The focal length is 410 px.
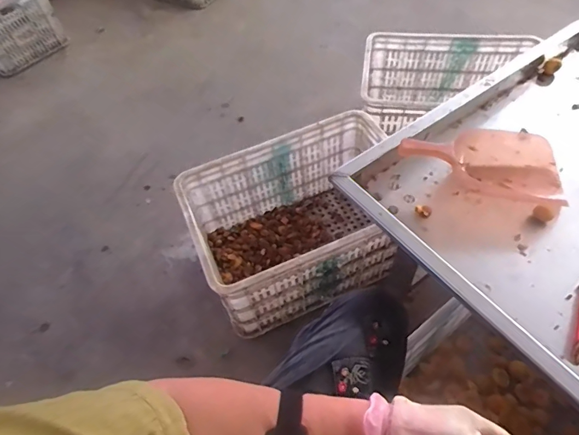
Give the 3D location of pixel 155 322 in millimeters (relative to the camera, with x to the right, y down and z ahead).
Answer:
(-384, 301, 1174)

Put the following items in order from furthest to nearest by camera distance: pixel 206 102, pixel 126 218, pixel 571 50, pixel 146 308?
pixel 206 102 > pixel 126 218 > pixel 146 308 > pixel 571 50

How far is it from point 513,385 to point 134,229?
1.112 metres

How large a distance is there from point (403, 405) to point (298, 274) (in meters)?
0.534

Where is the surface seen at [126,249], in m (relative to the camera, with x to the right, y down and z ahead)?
(-0.506, 0.099, 1.268)

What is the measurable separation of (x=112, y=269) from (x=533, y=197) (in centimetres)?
112.0

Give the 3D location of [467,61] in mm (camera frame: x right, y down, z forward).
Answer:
(584, -512, 1347)

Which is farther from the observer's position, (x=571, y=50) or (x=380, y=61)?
(x=380, y=61)

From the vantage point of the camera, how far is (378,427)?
36.3 cm

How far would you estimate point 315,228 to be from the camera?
1203 mm

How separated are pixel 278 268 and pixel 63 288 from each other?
2.527 feet

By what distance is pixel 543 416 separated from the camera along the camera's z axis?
89.0cm

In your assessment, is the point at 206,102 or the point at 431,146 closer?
the point at 431,146

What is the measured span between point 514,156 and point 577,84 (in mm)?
307

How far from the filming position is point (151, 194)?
4.480 feet

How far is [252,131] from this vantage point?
64.44 inches

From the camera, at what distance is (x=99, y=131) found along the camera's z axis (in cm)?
159.0

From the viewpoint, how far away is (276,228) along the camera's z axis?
1.191 metres

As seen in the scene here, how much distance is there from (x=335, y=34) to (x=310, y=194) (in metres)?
1.090

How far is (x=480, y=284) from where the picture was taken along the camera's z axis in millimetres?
643

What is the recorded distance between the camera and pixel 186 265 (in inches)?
47.24

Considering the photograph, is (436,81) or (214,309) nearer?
(214,309)

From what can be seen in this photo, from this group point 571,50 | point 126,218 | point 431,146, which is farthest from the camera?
point 126,218
